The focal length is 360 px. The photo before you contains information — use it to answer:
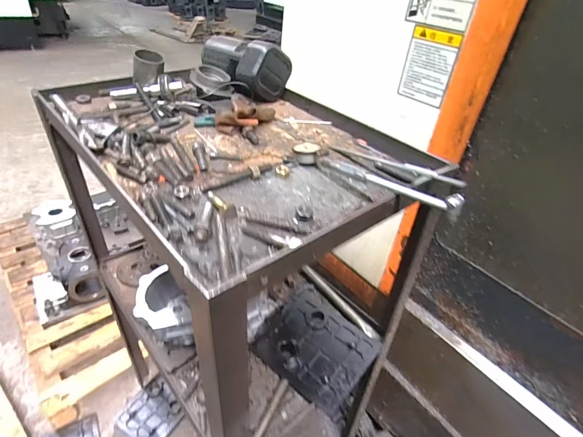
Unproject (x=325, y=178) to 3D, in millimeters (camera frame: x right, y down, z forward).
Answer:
(61, -72, 636)

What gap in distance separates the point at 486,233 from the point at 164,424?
3.992 feet

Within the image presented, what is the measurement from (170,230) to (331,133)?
1.456 ft

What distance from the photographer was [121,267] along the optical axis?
3.305 feet

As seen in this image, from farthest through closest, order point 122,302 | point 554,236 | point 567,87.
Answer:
point 122,302 > point 554,236 > point 567,87

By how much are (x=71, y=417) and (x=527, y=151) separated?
1585 millimetres

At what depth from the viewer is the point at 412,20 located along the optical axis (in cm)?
72.6

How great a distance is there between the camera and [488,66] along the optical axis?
0.649 metres

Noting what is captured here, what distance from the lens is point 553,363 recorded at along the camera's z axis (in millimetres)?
768

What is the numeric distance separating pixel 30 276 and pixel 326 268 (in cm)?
134.9

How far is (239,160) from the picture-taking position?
2.130ft

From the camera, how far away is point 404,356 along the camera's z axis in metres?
1.045

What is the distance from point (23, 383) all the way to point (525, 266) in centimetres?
168.1

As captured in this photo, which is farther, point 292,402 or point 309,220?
point 292,402

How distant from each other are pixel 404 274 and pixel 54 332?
4.527 ft

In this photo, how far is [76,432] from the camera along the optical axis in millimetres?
1218

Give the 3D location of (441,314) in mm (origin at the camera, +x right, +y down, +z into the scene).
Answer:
(408, 261, 968)

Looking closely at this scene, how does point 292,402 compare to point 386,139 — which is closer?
point 386,139

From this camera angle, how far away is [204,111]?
77.3 cm

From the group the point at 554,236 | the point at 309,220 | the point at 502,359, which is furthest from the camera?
the point at 502,359

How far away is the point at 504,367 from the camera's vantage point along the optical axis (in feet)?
2.822

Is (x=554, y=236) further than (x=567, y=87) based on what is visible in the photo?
Yes

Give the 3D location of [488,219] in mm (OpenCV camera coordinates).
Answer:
(440, 3, 794)
